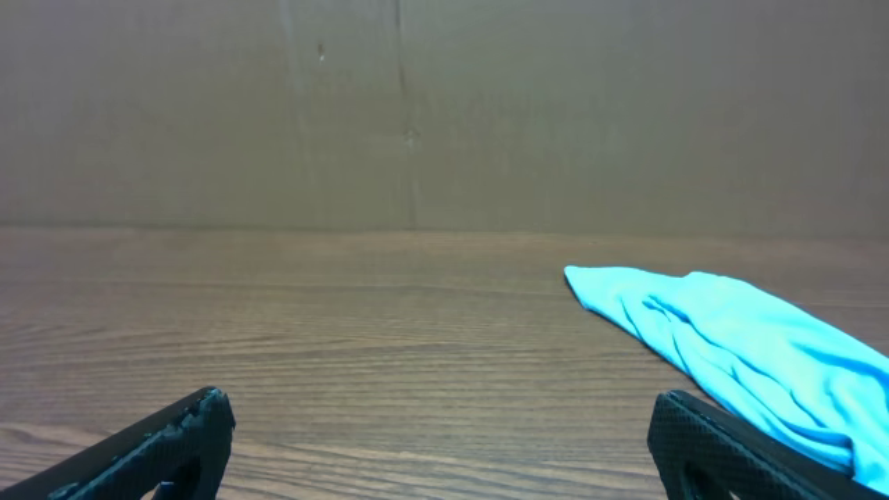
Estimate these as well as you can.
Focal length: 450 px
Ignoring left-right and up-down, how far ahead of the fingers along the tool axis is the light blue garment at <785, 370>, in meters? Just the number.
0.198
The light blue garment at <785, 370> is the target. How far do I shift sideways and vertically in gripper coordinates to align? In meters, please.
right 0.258, then down 0.152
